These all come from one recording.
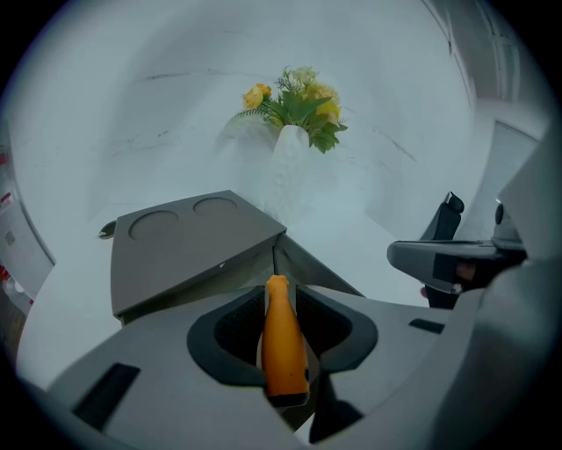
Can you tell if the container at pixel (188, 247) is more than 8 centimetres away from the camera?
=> yes
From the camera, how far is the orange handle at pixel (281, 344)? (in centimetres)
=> About 7.4 centimetres from the camera.
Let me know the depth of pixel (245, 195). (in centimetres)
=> 31.8 centimetres from the camera.
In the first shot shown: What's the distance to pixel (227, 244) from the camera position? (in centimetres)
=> About 15.0 centimetres.
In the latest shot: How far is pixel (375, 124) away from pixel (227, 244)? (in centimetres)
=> They're about 49.4 centimetres apart.
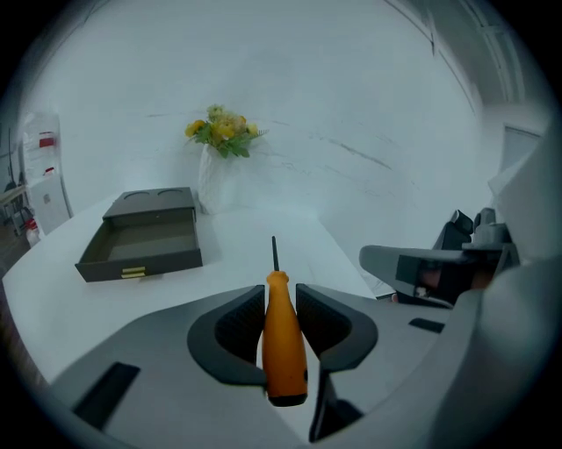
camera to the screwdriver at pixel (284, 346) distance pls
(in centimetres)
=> Estimated at 6.5 centimetres.
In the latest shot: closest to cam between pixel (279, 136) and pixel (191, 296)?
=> Pixel (191, 296) is nearer.
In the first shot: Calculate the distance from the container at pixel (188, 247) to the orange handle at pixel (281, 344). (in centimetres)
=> Around 13.3 centimetres, point to point.
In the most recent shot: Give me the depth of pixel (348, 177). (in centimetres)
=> Depth: 46.9 centimetres.
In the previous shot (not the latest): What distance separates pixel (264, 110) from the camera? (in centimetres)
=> About 17.7 centimetres from the camera.
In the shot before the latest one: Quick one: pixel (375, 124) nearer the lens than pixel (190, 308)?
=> no
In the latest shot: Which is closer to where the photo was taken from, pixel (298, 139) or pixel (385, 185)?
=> pixel (298, 139)
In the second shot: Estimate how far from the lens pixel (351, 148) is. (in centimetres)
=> It's 41.5 centimetres away.
